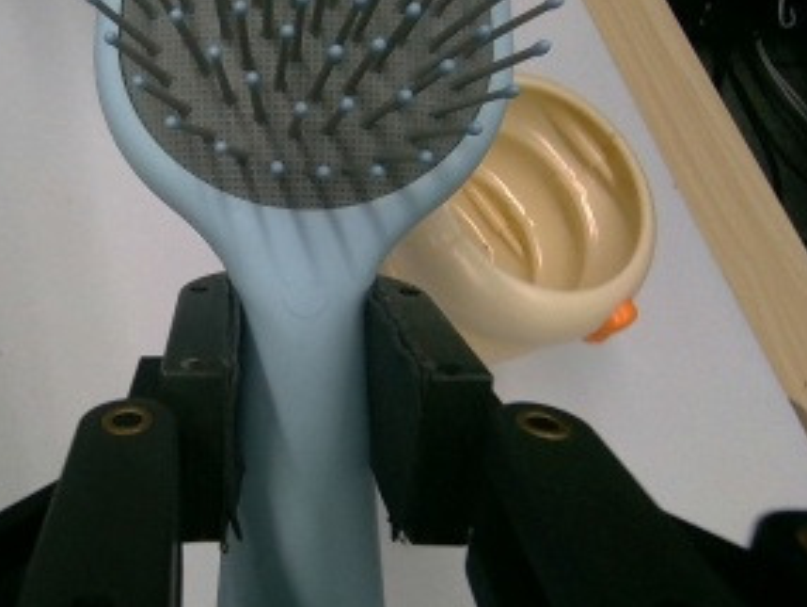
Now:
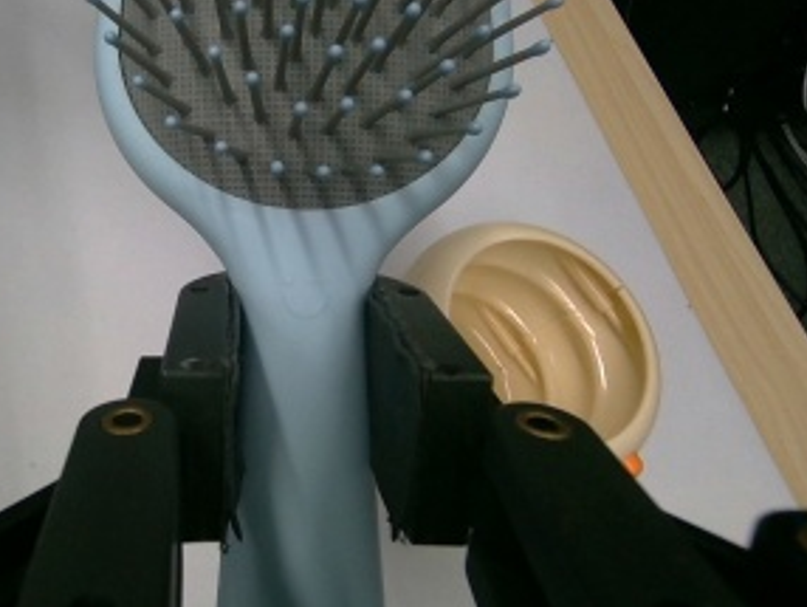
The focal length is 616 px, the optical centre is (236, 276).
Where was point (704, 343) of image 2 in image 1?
[688, 221]
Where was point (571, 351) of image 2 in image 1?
[561, 213]
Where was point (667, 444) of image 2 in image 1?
[651, 320]
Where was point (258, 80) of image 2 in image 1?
moved
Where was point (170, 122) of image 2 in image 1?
moved
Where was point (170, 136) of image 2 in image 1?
on the gripper
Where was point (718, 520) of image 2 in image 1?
[699, 391]
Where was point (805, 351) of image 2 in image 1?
[785, 231]
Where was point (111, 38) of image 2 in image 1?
on the gripper
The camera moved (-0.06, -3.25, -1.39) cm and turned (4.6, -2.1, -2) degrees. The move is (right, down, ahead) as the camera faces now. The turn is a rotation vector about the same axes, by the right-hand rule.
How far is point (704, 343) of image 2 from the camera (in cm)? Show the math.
In image 1: (688, 221)
Lens distortion: small
Corrected for the turn = (688, 221) rotated by (-4.6, 2.1, 2) degrees = (723, 286)
Parallax in y = 286 - 343 = -57 px
Pixels from centre = 286 - 276 = 10 px
Depth = (focal length * move down - pixels from centre * move ahead) / parallax = (616 * (-3.25) - 10 * (-1.39)) / (-57) = (-2002 - (-13.9)) / (-57) = -1988.1 / (-57) = 34.9 cm
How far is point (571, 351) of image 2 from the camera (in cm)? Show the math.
In image 1: (561, 213)
Lens distortion: small
Corrected for the turn = (561, 213) rotated by (-4.6, 2.1, 2) degrees = (590, 274)
Parallax in y = 274 - 351 = -77 px
Pixels from centre = 274 - 276 = -2 px
Depth = (focal length * move down - pixels from centre * move ahead) / parallax = (616 * (-3.25) - (-2) * (-1.39)) / (-77) = (-2002 - 2.78) / (-77) = -2004.78 / (-77) = 26.0 cm
